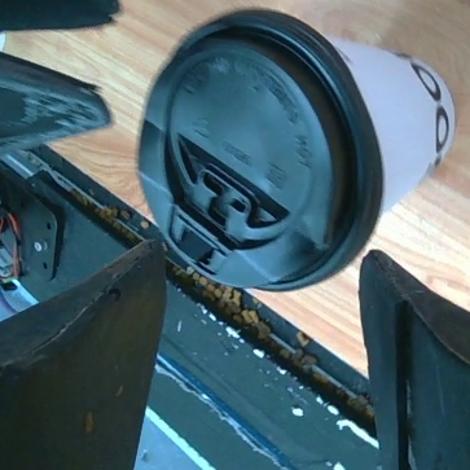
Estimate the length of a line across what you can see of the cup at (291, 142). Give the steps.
Real span ≈ 8.0 cm
Endpoints: (242, 288), (327, 38)
Span in pixels = √((327 − 242)² + (288 − 38)²) = 264 px
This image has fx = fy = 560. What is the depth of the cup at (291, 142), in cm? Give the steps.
Depth = focal length × real span ÷ span in pixels = 560 × 8.0 ÷ 264 = 17.0 cm
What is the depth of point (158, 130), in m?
0.18
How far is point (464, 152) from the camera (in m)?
0.25
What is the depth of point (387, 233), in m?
0.28
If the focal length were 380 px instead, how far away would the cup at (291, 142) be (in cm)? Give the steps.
Depth = focal length × real span ÷ span in pixels = 380 × 8.0 ÷ 264 = 11.5 cm
